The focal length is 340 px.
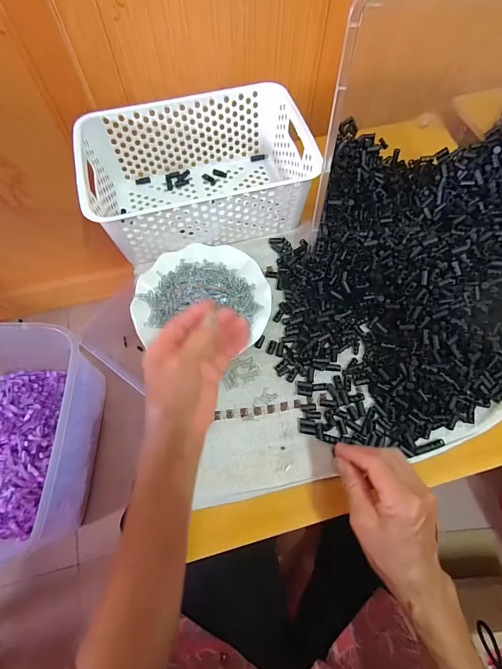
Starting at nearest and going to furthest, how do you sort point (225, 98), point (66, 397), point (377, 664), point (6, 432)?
point (377, 664) → point (225, 98) → point (66, 397) → point (6, 432)

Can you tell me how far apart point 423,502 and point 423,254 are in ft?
0.972

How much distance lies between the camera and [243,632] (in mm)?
439

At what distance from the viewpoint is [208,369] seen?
34.1 cm

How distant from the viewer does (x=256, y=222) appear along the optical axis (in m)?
0.486

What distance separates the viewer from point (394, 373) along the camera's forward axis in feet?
1.386

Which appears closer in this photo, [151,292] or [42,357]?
[151,292]

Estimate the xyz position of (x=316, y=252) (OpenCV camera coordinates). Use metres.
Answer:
(0.089, -0.111, 0.459)

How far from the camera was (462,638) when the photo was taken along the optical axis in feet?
0.909

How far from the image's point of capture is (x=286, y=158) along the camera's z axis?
543 mm

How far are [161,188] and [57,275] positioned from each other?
54.7 centimetres

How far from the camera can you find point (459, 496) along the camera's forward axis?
0.932 meters

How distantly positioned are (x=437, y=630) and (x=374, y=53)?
795mm

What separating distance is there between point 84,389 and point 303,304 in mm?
587

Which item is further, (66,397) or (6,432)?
(6,432)

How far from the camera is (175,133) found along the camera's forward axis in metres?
0.529

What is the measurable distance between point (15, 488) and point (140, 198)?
688 mm

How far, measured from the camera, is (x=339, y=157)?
18.01 inches

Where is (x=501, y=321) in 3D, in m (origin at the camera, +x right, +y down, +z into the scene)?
(0.328, -0.017, 0.443)

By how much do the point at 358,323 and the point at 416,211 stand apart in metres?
0.197

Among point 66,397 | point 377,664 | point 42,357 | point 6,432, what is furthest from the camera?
point 42,357

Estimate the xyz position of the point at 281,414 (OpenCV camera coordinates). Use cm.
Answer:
(3.8, 10.0, 42.0)

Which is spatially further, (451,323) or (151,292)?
(151,292)
